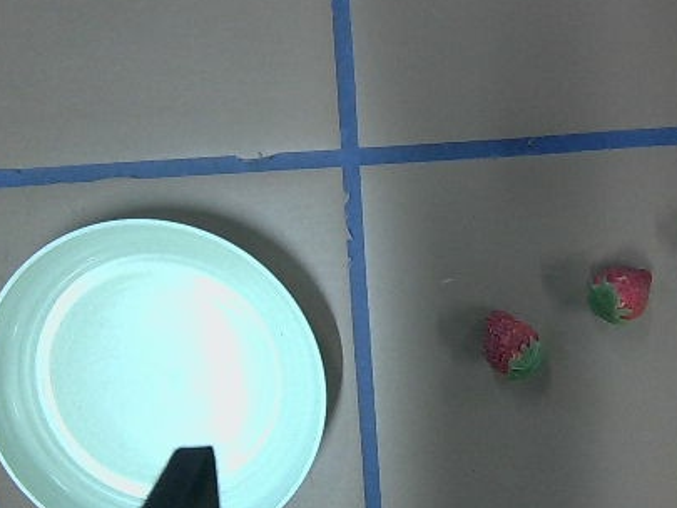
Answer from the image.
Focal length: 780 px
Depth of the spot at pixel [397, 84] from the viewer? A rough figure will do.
Roughly 17 inches.
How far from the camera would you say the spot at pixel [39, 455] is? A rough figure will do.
Roughly 18 inches.
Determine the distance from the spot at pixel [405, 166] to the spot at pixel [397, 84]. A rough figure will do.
Roughly 2 inches.
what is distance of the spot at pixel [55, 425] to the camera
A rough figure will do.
Roughly 18 inches.
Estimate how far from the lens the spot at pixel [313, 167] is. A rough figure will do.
Roughly 17 inches.
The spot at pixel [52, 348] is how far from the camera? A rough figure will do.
Roughly 18 inches.
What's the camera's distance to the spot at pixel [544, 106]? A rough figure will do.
Roughly 17 inches.
